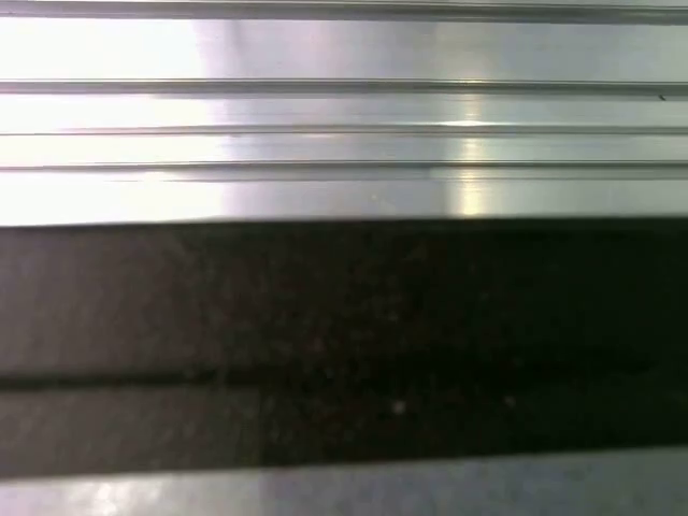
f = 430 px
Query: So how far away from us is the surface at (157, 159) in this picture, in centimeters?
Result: 19.0 cm
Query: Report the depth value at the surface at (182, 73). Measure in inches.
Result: 7.7 in
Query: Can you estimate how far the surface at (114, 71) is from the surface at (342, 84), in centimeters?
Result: 10.6 cm
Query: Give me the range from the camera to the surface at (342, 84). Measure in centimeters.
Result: 20.1 cm
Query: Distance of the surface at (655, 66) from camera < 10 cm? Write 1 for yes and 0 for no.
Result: 0
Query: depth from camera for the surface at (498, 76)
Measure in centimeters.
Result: 20.4 cm
